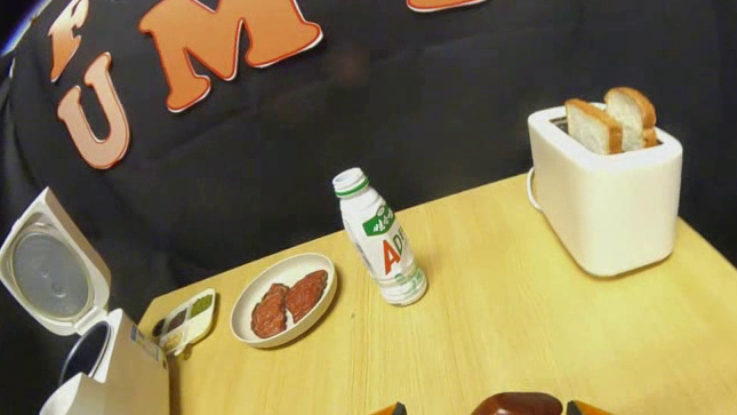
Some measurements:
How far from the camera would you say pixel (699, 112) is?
21.1 inches.
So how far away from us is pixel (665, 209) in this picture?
10.8 inches.
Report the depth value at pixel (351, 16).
22.8 inches.
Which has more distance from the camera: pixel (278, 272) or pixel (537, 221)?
Pixel (278, 272).
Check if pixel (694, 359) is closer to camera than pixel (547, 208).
Yes.
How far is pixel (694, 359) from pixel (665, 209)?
6.8 inches.
